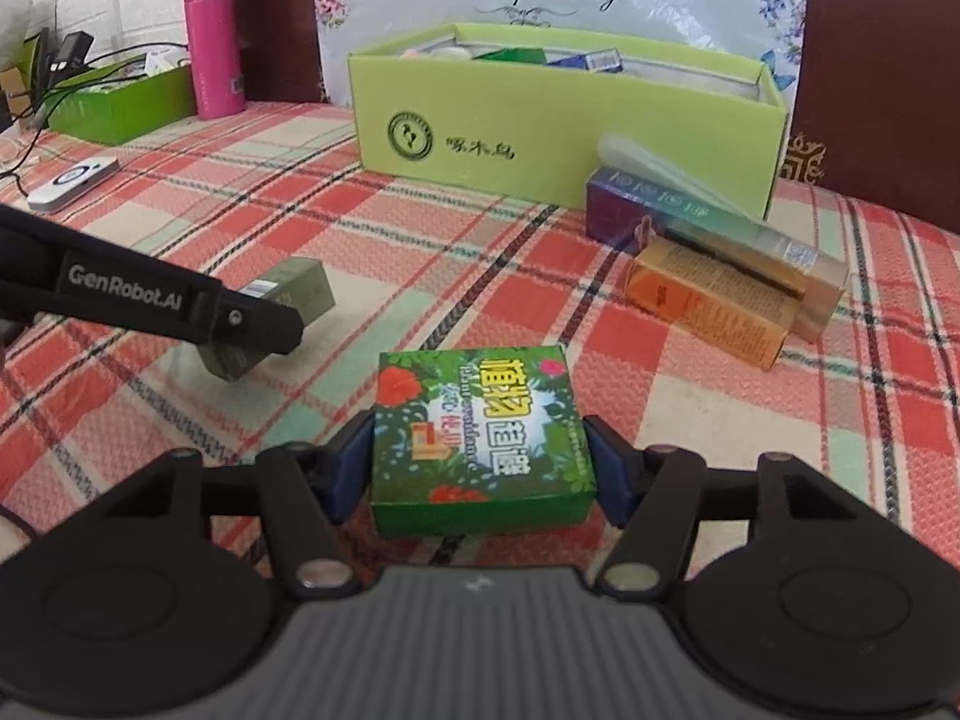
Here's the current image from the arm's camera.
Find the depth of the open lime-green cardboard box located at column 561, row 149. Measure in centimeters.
About 29.9 centimeters.
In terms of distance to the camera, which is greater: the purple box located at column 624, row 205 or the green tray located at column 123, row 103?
I'd go with the green tray.
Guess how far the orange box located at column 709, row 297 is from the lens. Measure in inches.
Depth: 8.5 inches.
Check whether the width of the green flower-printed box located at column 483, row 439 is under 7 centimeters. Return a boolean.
True
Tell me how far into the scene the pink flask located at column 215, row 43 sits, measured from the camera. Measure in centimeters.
51.8 centimeters or so.
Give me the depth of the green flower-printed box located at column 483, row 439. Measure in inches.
Roughly 4.9 inches from the viewpoint.
